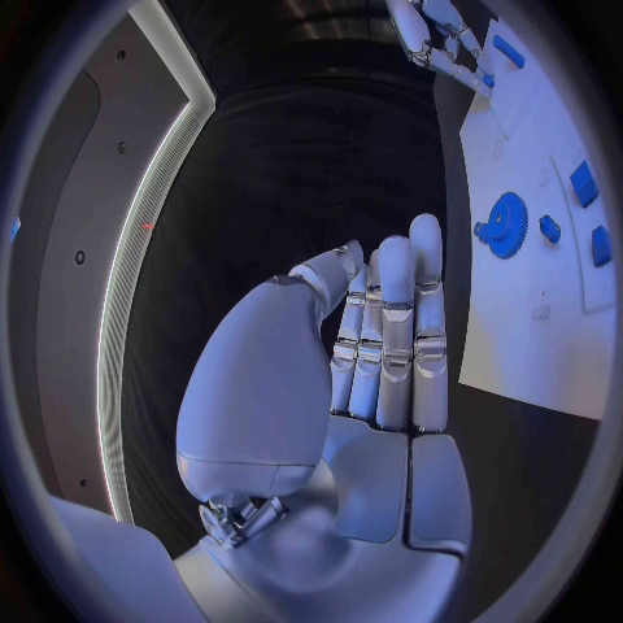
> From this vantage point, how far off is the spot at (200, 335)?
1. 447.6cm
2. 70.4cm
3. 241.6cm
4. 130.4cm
2.
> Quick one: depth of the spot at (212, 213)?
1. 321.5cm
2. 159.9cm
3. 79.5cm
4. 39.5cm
3.
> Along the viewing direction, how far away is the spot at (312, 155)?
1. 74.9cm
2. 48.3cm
1.
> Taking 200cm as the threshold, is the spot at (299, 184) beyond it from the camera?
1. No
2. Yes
1.
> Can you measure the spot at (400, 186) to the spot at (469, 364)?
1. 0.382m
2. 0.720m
2.
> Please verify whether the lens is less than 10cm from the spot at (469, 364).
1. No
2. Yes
1.
